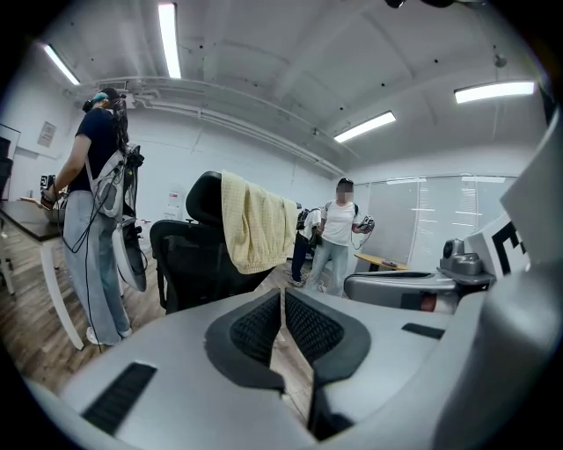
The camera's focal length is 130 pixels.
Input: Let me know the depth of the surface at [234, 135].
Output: 2.60 meters
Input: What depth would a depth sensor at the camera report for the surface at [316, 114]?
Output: 2.59 meters
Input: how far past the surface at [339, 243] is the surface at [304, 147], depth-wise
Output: 1.63 meters
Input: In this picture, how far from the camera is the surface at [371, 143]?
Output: 2.64 meters
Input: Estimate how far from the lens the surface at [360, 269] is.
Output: 2.52 meters
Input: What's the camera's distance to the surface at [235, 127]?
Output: 2.26 meters
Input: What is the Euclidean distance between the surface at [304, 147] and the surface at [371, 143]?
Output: 1.71 meters
